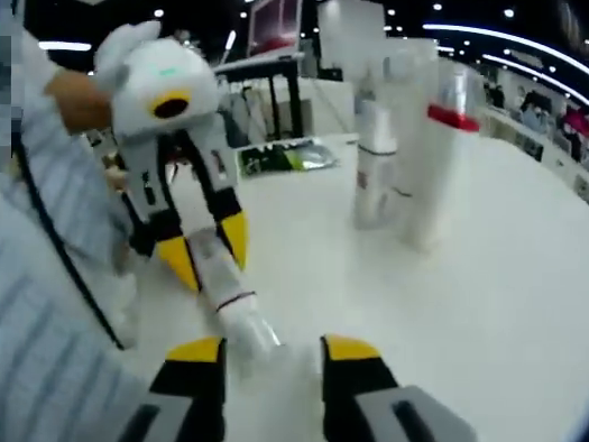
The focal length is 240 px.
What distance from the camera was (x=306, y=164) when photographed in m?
0.35

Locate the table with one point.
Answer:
[497, 293]

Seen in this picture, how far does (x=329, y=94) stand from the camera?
1.78m

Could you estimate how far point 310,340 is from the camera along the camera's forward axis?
13.9cm

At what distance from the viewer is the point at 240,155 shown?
15.86 inches

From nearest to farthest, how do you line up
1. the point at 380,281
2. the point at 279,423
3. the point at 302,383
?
the point at 279,423
the point at 302,383
the point at 380,281

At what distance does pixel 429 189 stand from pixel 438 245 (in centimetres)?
7.0

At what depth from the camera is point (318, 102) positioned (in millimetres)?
1797

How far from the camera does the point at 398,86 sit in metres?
0.17

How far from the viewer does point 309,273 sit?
7.33 inches

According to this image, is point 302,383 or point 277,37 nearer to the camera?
point 302,383

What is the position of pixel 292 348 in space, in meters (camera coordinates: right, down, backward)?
(0.000, 0.081, -0.135)

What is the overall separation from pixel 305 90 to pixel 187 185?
1.74 metres

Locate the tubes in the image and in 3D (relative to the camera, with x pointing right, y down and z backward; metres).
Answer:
[442, 164], at (0.111, -0.043, -0.146)

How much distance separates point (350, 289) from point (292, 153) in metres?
0.28

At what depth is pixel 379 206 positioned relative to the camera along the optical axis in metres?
0.20

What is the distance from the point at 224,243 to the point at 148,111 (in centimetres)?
11.4

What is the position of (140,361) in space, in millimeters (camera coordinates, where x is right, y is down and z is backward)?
(-109, 101, -119)

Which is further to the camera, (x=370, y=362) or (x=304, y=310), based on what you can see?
(x=304, y=310)
